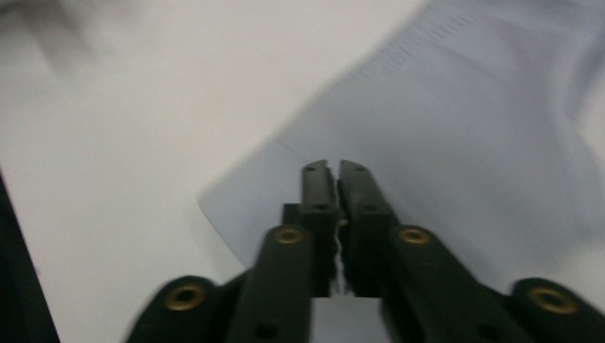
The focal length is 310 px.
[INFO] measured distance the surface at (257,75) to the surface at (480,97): 6.5 inches
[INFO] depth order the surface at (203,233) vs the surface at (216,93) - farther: the surface at (216,93)
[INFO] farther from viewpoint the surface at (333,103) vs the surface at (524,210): the surface at (333,103)
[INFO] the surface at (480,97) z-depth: 8.1 inches
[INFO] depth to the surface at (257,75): 10.0 inches
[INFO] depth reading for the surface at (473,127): 7.8 inches
